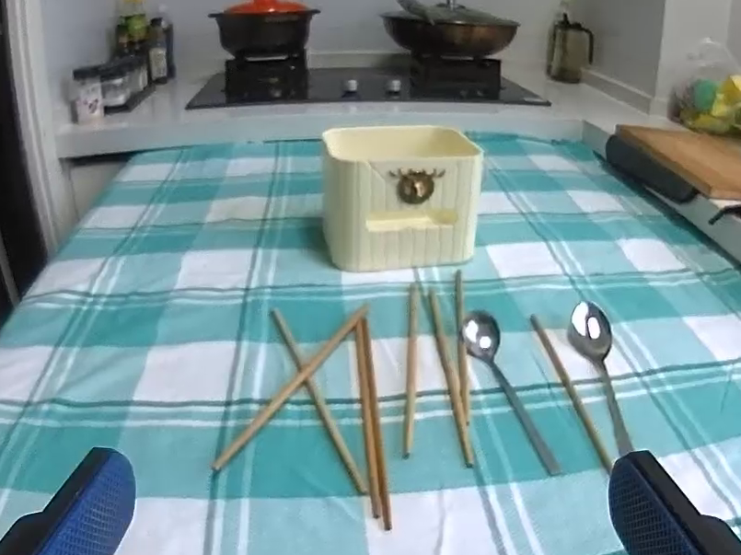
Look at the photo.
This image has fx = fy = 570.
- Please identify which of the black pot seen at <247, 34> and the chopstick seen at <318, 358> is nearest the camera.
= chopstick
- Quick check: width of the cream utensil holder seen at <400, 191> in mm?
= 160
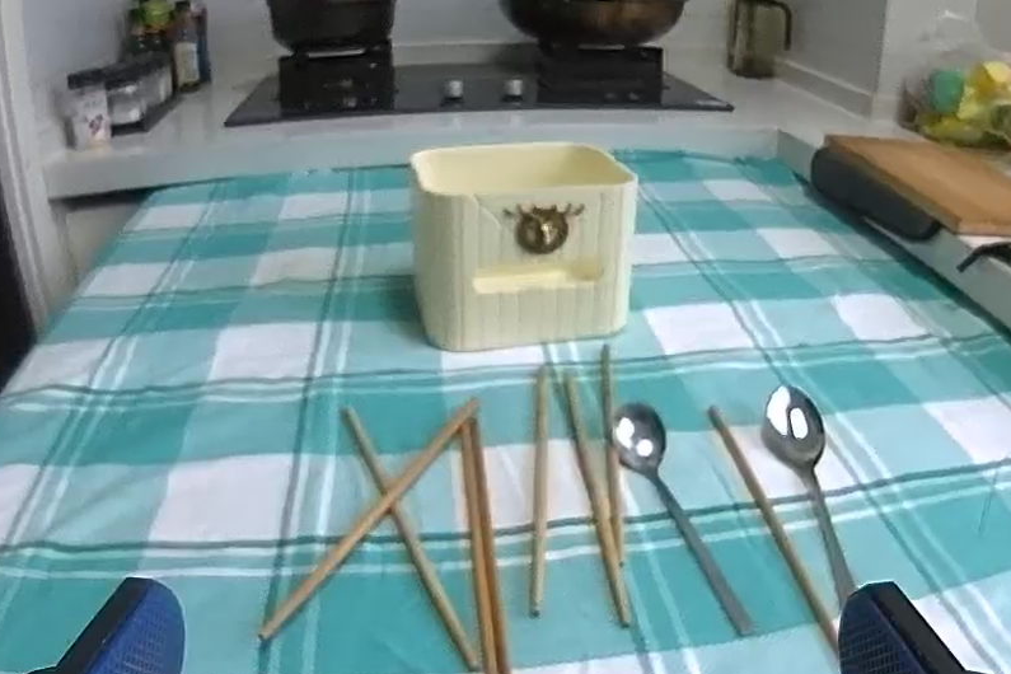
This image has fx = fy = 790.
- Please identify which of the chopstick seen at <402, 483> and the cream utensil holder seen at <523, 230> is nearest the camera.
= chopstick
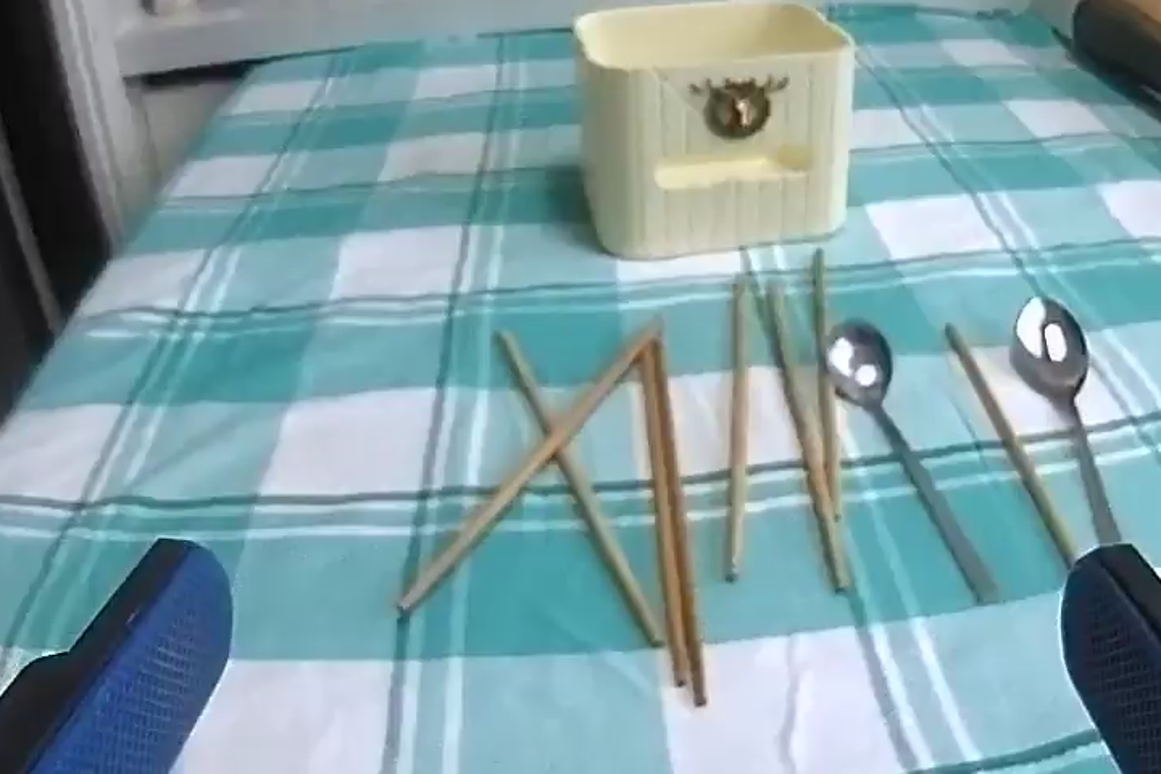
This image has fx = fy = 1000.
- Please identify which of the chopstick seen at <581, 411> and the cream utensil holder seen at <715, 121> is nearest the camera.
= chopstick
